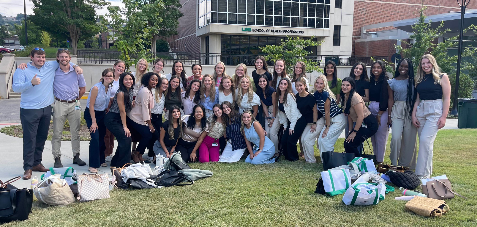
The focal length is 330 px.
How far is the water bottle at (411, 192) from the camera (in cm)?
452.7
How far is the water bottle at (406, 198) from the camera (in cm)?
435.9
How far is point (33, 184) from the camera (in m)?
4.367
